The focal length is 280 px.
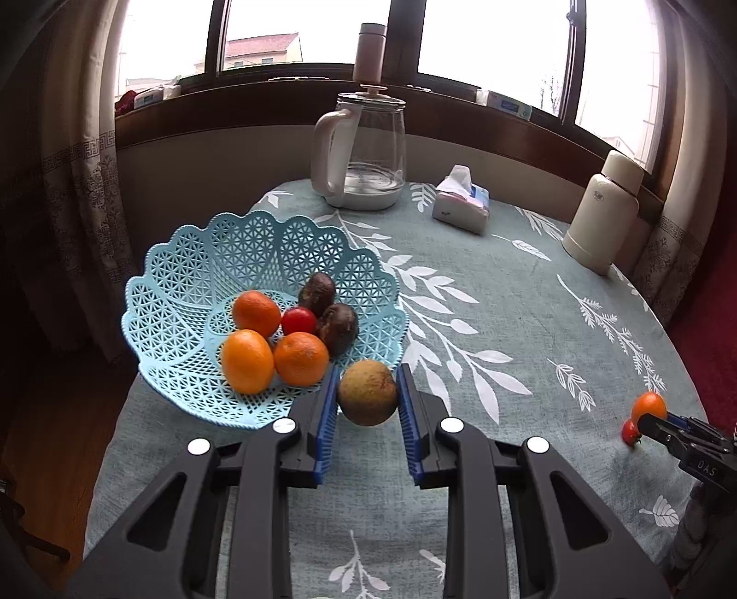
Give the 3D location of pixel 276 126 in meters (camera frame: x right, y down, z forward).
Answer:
(-0.211, -0.414, 0.554)

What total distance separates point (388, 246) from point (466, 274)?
0.10 m

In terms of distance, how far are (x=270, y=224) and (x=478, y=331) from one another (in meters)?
0.24

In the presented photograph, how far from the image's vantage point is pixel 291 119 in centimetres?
54.4

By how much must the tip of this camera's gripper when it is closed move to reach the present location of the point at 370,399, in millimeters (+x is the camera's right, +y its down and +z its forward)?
(2, 3, -27)

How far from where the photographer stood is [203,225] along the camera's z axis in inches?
27.87

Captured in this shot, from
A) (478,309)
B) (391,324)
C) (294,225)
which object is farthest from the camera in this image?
(478,309)

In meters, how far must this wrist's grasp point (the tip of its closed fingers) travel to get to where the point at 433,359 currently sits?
0.12

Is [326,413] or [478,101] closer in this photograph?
[326,413]

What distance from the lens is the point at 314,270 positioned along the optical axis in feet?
0.91

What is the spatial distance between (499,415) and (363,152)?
407mm

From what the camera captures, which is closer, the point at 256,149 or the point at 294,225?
the point at 294,225

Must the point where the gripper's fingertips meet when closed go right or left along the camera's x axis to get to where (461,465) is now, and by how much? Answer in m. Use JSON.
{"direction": "right", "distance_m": 0.024}

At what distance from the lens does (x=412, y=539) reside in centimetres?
12.6

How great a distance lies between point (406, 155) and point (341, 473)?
0.65 meters

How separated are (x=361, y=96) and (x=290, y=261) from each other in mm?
291

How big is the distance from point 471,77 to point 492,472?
907mm

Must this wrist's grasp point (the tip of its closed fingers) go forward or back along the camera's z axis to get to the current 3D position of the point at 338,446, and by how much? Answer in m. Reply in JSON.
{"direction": "forward", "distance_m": 0.039}

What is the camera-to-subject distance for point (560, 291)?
34.7 centimetres

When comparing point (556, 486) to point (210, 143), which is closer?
point (556, 486)

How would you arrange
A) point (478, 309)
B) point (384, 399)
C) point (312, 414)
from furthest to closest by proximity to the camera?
point (478, 309) → point (384, 399) → point (312, 414)

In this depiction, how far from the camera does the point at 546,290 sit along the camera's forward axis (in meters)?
0.34

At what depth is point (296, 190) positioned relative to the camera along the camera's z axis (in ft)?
1.51

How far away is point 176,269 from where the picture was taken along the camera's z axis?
0.677 ft

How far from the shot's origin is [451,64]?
563mm

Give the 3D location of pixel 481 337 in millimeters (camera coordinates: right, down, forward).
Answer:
(116, 36, 266)

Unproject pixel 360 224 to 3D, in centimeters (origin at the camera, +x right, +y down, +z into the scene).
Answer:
(-0.8, -11.2, 39.8)
